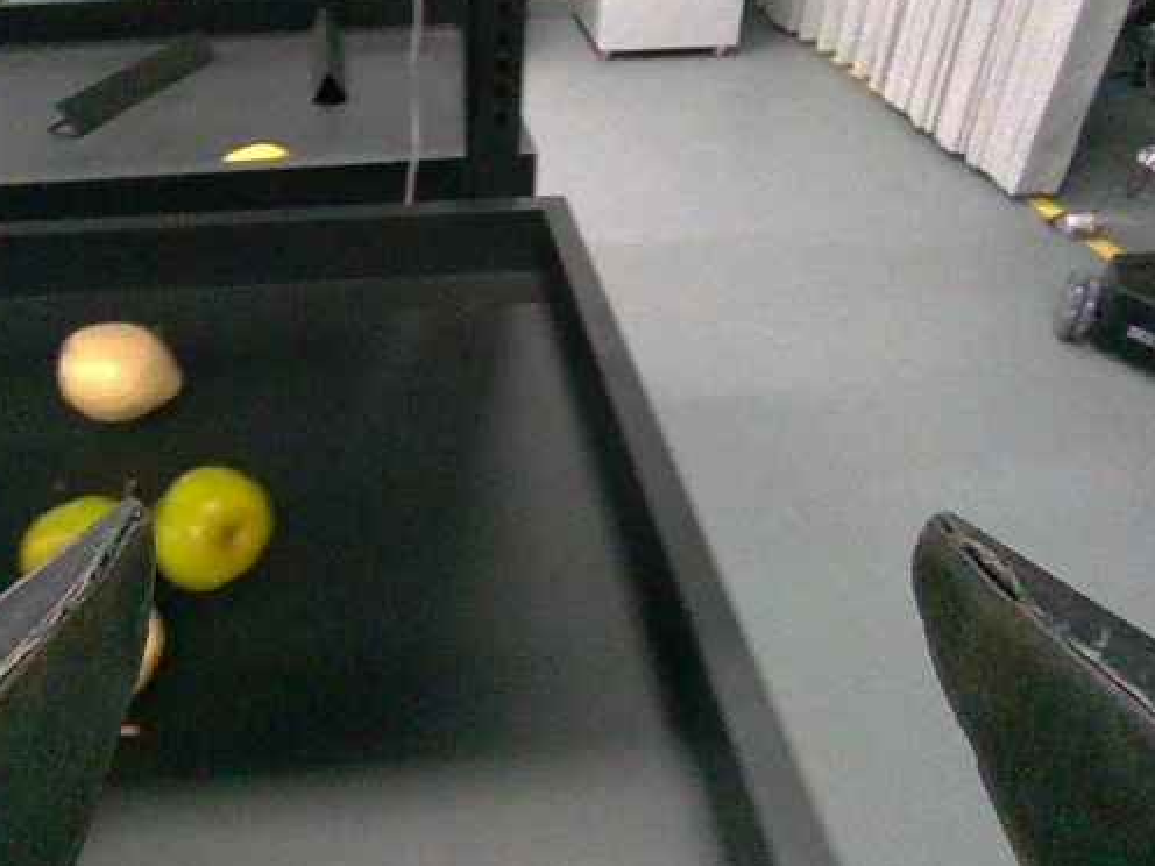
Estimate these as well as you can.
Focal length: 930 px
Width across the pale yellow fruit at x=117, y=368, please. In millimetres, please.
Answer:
89 millimetres
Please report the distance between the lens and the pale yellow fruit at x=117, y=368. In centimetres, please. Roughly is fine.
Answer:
73 centimetres
